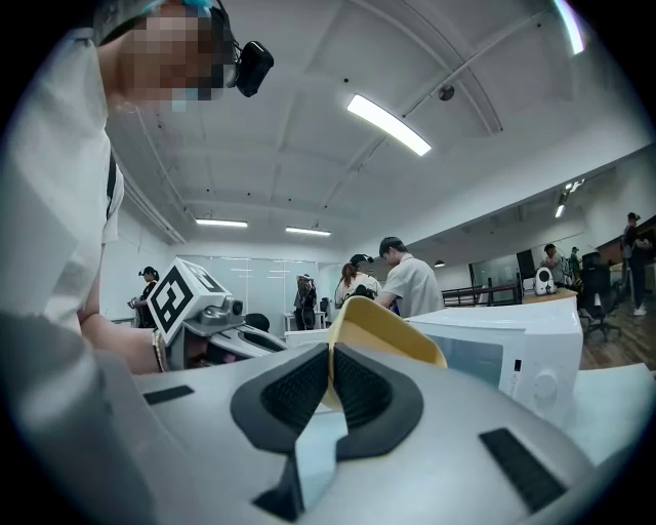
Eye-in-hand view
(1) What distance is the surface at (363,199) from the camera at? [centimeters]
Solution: The surface at (363,199) sits about 407.0 cm away.
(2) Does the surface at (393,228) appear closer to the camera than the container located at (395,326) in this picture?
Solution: no
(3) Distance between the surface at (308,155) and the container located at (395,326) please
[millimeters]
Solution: The distance is about 3383 mm.
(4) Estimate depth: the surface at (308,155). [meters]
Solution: It's roughly 2.661 m from the lens.
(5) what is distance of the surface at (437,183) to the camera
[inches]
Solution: 99.5 in from the camera.
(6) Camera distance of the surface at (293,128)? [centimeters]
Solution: Its depth is about 207.7 cm.
